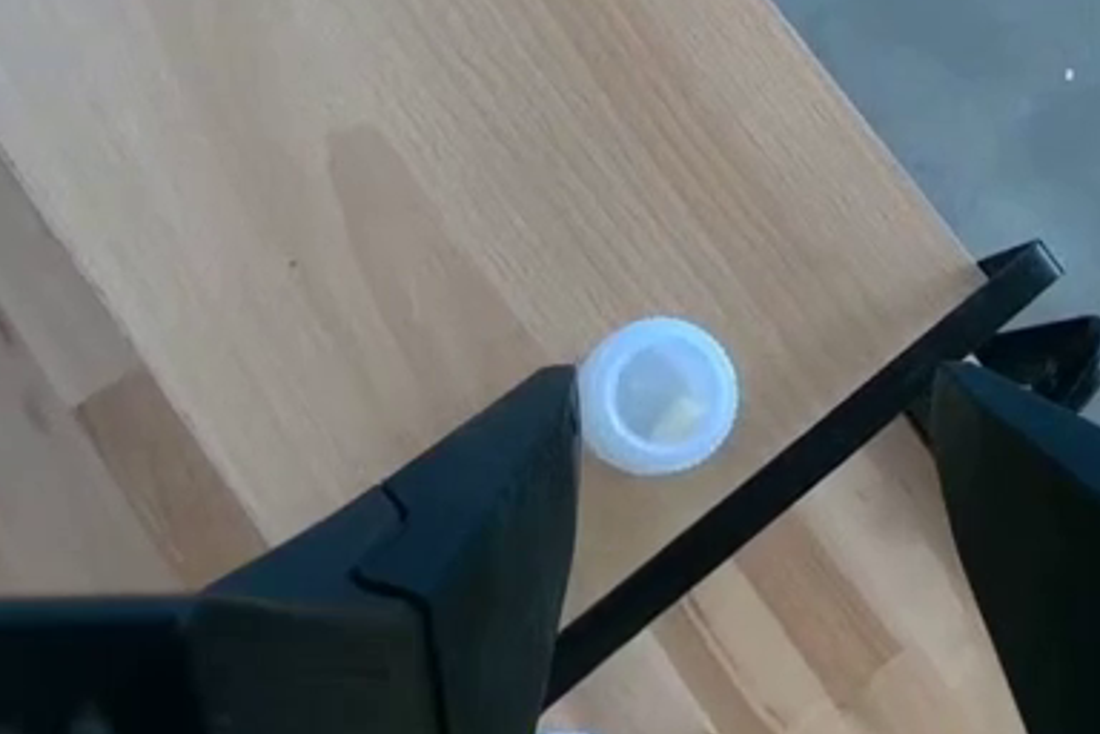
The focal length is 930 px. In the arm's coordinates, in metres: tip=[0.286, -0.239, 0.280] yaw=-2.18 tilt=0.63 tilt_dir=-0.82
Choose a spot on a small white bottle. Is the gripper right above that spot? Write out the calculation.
Small white bottle: at (654, 379)
Going straight down, the gripper lands at: (674, 435)
Offset right in the picture ≈ -0.005 m
Offset up in the picture ≈ 0.011 m
Picture right, in the arm's axes = (cos(yaw), sin(yaw)) = (cos(-2.18), sin(-2.18)) = (-0.572, -0.820)
Picture up, in the arm's axes = (-sin(yaw), cos(yaw)) = (0.820, -0.572)
Move = offset right × picture right + offset up × picture up = -0.005 × (-0.572, -0.820) + 0.011 × (0.820, -0.572) = (0.012, -0.002) m
Target = tip + move = (0.286, -0.239) + (0.012, -0.002) = (0.298, -0.241) m
Distance to move = √(0.012² + (-0.002)²) = 0.012 m
Lined up (within 0.02 m)? 0.012 < 0.02, so yes
